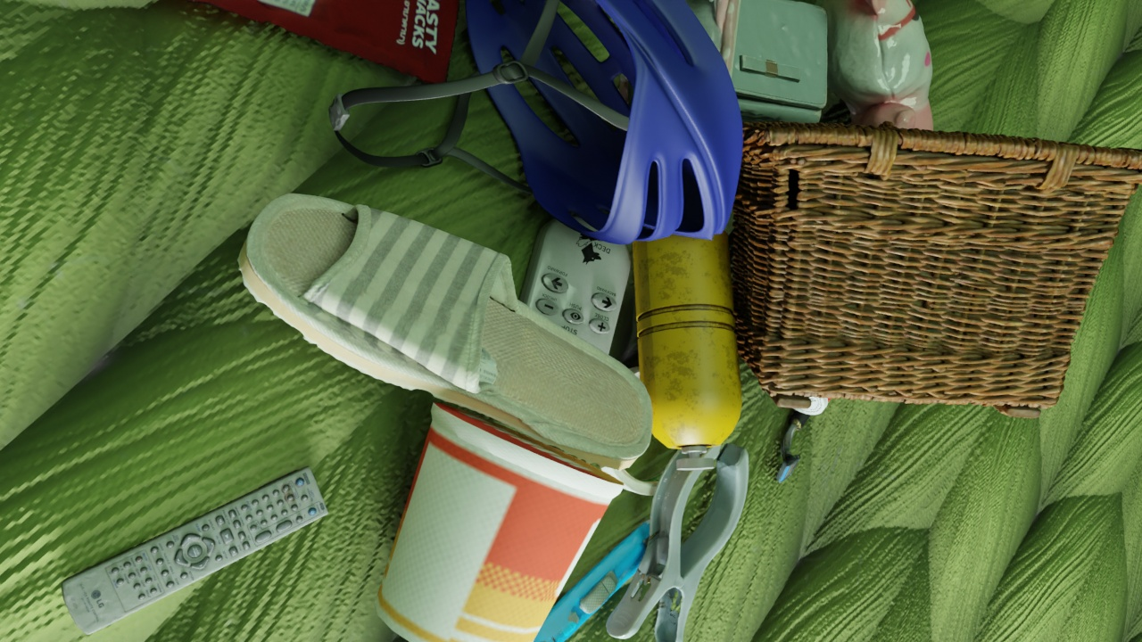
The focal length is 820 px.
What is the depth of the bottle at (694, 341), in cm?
57.3
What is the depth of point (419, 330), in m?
0.459
